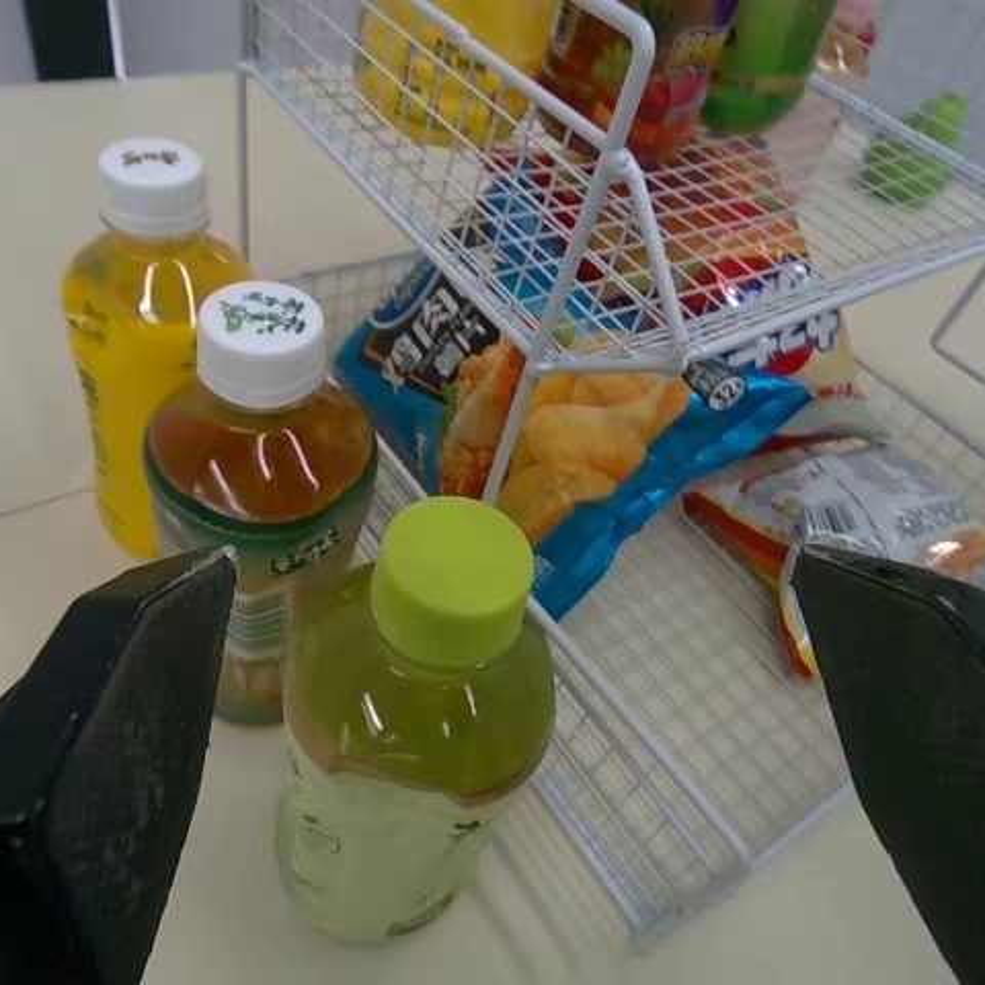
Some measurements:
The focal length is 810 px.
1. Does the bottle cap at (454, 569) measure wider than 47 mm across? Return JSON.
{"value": false}
